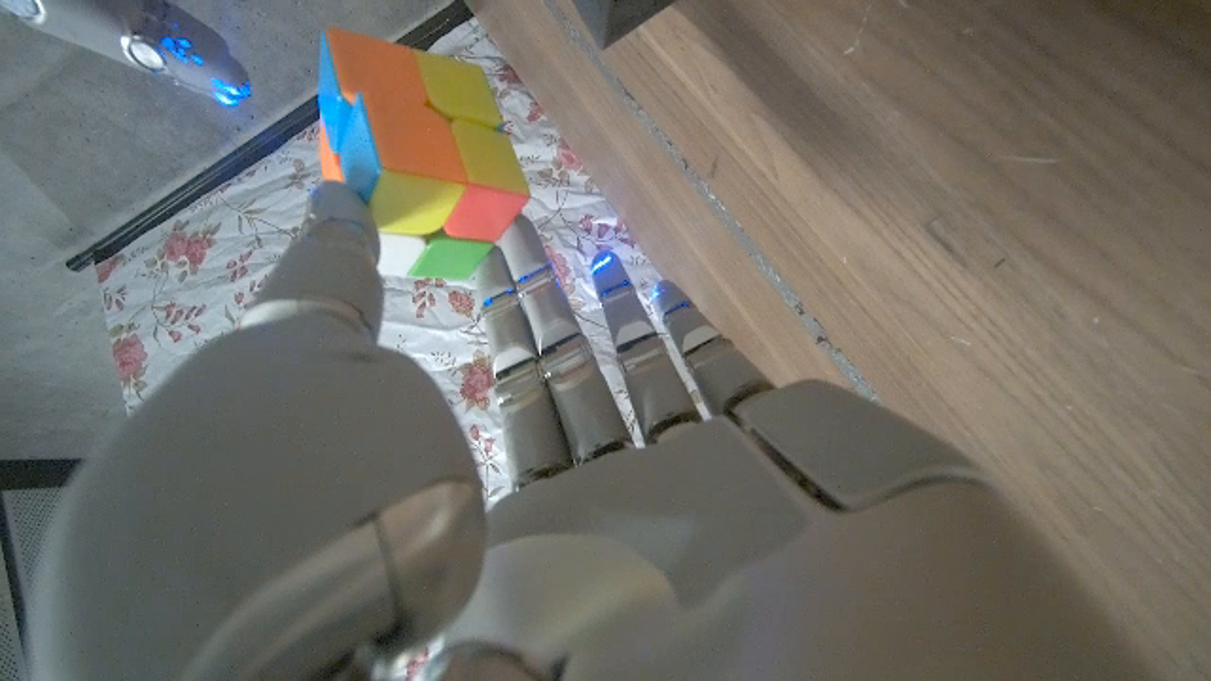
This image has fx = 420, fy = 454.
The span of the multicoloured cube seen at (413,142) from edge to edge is 2.2 in.
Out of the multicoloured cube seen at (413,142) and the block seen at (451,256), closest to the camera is the multicoloured cube.
